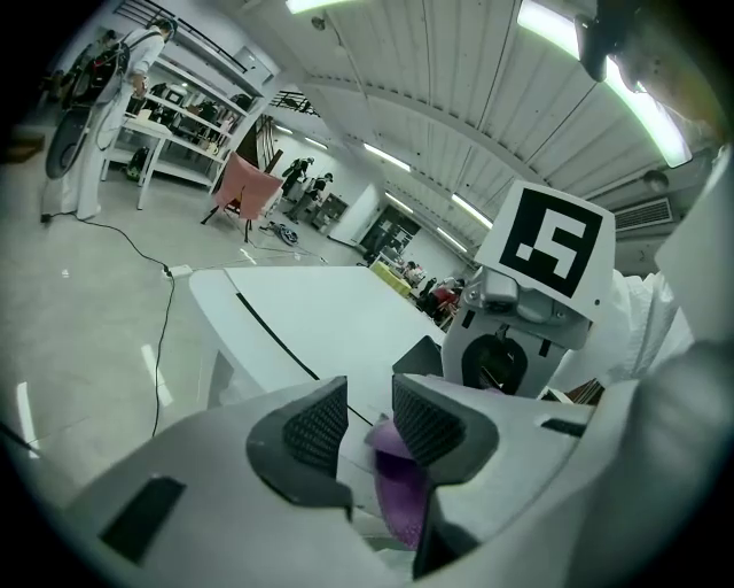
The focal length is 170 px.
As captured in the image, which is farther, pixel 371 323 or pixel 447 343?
pixel 371 323

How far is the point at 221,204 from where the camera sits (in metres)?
1.414

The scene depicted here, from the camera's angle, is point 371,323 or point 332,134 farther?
point 332,134

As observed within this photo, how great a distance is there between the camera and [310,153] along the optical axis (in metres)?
4.272

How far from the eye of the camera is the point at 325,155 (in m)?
4.246

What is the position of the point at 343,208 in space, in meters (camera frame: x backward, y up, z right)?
(-4.467, 2.316, -0.683)

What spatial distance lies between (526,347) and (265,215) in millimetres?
3959

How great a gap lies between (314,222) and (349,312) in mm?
4928

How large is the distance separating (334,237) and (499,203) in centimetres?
398.6

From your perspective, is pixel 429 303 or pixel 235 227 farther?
pixel 429 303

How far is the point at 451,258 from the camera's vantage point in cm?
456.2

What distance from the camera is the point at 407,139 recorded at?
270.9 cm

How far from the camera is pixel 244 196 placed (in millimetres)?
1466

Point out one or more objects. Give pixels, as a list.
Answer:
- table (298, 322)
- cloth (396, 488)

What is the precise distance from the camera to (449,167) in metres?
2.720

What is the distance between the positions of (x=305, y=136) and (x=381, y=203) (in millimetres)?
3297

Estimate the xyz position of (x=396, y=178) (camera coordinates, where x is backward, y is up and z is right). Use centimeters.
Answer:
(-426.0, 315.4, 77.0)

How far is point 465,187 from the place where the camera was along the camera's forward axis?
296.0 cm
